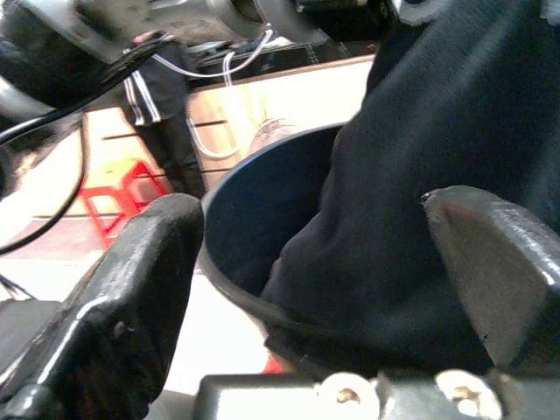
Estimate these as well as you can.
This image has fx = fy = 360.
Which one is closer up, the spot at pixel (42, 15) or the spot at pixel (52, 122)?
spot at pixel (42, 15)
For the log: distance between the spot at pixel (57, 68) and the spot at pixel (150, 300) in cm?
19.3
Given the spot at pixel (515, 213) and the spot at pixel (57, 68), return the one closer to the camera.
spot at pixel (515, 213)
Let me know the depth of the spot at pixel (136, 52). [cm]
21.9
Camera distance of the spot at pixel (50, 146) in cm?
23.4
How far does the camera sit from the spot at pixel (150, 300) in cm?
6.5
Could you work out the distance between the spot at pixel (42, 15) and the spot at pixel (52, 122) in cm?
5.9
